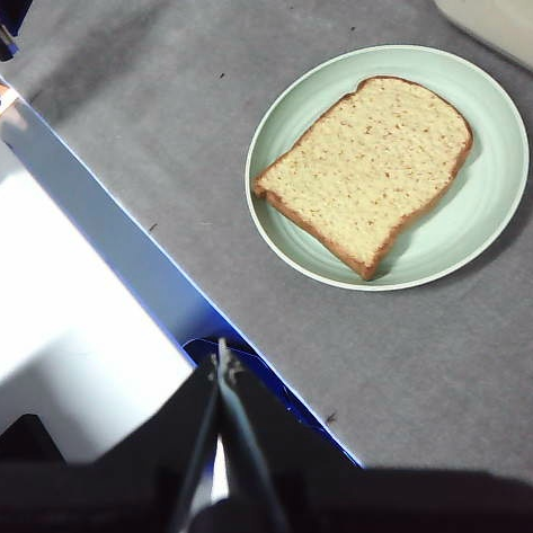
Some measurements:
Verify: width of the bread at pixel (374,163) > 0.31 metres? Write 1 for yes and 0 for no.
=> 0
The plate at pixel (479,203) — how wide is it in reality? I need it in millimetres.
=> Roughly 196 millimetres.
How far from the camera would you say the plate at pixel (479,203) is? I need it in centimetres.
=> The camera is 36.2 centimetres from the plate at pixel (479,203).
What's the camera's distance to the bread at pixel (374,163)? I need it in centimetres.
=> Its depth is about 38.5 centimetres.
